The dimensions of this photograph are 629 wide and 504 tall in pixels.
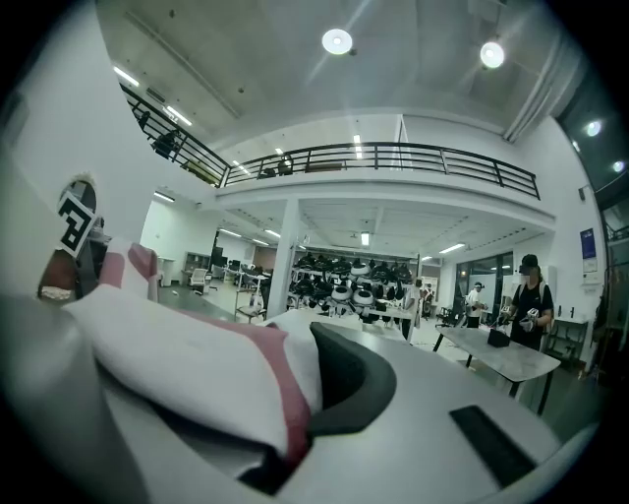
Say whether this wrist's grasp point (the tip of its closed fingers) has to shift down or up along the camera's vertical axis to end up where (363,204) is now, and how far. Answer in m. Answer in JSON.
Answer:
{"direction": "up", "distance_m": 0.804}

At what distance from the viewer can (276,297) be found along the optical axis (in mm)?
2332

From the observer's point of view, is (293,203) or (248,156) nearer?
(293,203)

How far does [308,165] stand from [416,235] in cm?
353.1

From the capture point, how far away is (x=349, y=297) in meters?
2.159

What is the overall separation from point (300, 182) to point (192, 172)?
2.985 metres

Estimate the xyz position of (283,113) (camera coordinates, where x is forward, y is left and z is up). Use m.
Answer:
(3.163, 0.778, 3.658)

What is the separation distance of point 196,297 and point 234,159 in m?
7.107

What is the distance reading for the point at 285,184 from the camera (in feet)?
8.570

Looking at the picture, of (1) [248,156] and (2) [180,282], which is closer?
(2) [180,282]

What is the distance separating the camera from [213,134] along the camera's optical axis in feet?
14.591

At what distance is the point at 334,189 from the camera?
7.655 feet

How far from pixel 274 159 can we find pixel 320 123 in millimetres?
2822

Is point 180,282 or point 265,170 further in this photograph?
point 180,282

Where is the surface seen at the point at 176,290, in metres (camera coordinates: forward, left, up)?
(3.063, 3.590, -1.085)

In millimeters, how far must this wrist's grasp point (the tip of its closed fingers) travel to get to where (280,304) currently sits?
2421

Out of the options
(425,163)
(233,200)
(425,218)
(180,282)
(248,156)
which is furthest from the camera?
(248,156)

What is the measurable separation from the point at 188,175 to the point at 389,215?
15.335ft

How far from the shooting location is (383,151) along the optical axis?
231.6cm

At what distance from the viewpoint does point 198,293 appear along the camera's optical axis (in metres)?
3.986

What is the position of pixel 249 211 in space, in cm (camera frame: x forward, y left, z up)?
(430.8, 194.1, 118.2)

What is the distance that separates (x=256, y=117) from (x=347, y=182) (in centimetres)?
393.2

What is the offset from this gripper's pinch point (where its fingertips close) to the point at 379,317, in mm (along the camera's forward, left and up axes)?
(2337, -1227, -1174)

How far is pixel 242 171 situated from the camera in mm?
3753

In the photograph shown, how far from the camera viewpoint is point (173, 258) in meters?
3.496

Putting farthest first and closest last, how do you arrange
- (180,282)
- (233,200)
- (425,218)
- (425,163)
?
1. (180,282)
2. (233,200)
3. (425,218)
4. (425,163)

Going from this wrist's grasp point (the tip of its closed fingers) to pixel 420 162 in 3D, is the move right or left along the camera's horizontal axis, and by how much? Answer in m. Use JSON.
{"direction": "right", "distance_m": 1.961}
